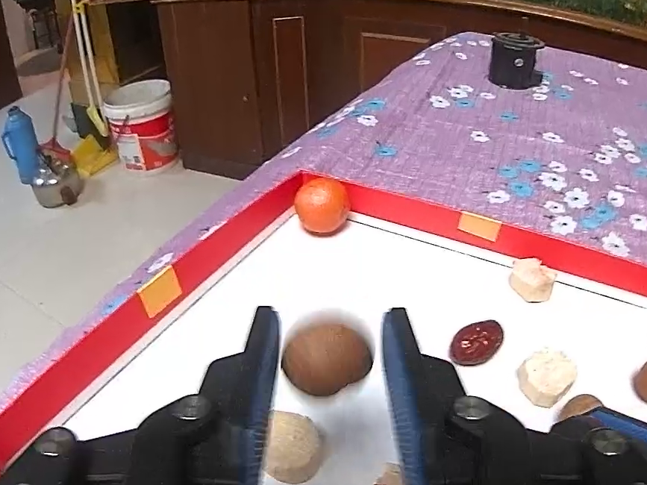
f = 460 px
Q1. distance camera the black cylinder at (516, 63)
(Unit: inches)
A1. 20.1

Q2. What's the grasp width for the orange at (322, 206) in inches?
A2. 1.3

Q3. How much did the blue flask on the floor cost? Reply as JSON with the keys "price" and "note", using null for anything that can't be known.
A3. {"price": null, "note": "The photo can't show what the blue flask cost."}

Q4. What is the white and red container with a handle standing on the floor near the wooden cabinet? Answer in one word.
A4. Bucket

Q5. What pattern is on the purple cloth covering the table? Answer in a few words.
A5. White and blue flowers

